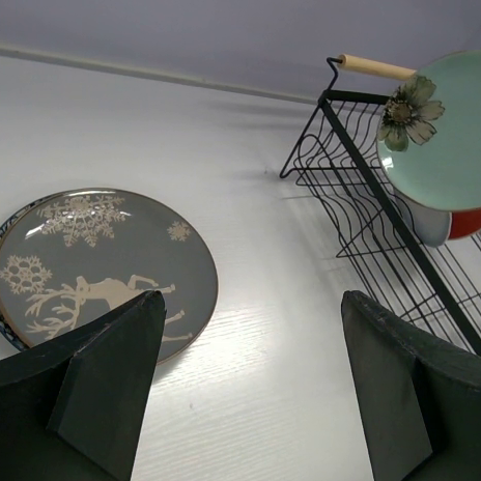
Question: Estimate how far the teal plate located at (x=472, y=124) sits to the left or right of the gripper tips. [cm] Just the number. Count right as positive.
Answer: +24.5

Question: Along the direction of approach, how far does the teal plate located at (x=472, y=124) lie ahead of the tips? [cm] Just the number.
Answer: 32.9

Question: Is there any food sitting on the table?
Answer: No, none.

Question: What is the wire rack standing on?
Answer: The white table.

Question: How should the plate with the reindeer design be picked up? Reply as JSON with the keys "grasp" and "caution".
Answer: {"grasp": "pinch the rim from one side and keep it level", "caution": "grip gently and avoid knocking it, as it may chip or break"}

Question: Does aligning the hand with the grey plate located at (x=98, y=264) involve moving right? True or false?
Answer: false

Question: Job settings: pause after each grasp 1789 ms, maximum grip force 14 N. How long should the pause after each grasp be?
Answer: The pause after each grasp should be 1789 ms.

